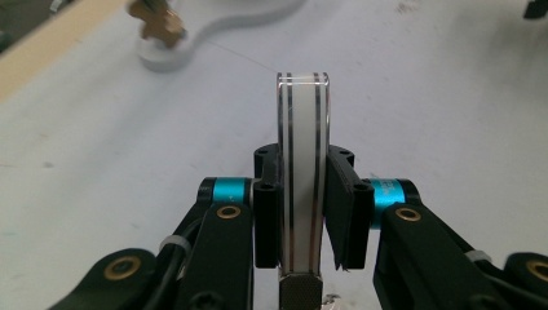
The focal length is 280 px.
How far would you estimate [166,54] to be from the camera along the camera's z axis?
0.280 meters

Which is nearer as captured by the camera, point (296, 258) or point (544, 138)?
point (296, 258)

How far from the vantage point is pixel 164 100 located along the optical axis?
27.1 cm

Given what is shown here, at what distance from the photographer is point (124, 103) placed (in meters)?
0.269

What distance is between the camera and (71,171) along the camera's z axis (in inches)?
9.43

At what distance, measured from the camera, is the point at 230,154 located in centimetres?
24.7

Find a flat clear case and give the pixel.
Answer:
(301, 175)

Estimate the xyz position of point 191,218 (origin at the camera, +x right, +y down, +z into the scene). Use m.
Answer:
(-0.022, 0.017, 0.075)

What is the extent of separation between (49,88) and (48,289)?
191mm

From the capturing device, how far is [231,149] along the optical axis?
249 mm

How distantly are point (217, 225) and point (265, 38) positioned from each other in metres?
0.282

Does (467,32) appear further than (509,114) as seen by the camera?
Yes

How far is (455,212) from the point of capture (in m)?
0.226

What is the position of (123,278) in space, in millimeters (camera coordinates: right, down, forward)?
(-29, 23, 53)

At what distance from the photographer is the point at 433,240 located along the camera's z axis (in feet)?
0.198

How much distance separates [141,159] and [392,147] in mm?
222

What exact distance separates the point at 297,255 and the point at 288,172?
0.089ft

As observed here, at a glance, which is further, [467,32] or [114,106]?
[467,32]
